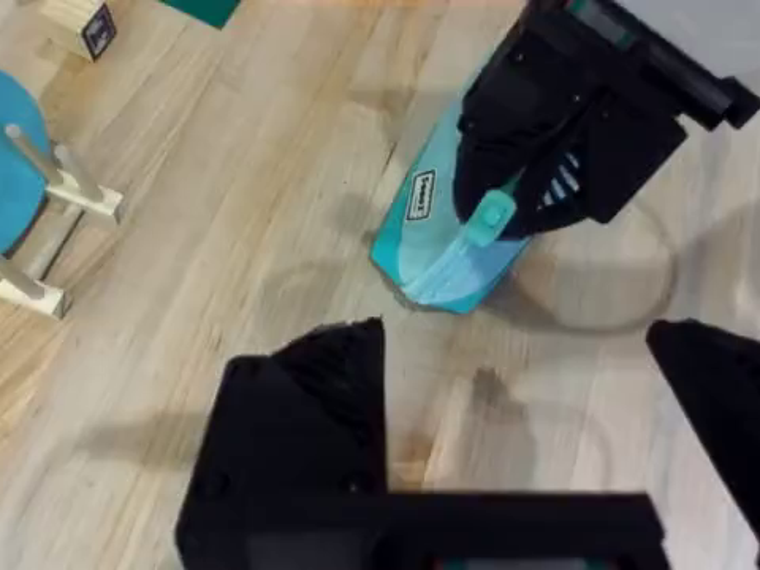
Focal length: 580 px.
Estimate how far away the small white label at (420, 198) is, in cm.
37.9
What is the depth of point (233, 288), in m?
0.36
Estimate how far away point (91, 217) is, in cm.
36.1
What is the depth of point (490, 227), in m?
0.29
